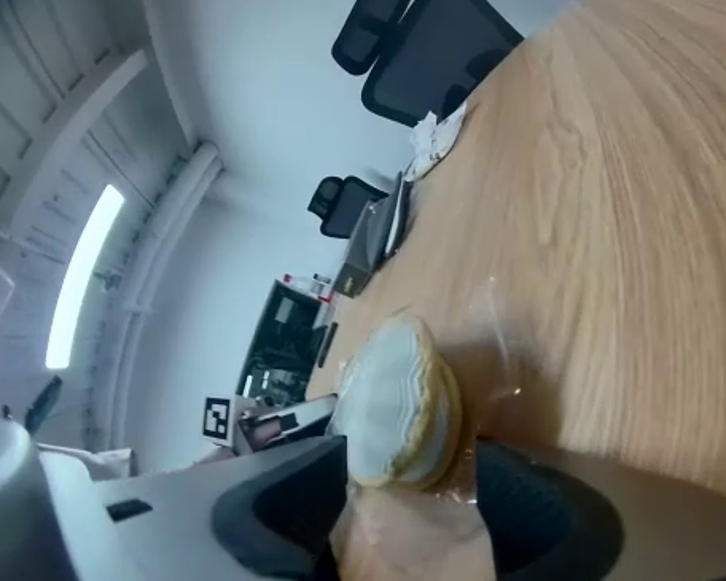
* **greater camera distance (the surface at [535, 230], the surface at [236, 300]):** The surface at [236, 300].
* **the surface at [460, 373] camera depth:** 0.128 metres.
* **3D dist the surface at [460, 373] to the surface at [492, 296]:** 0.050 metres.
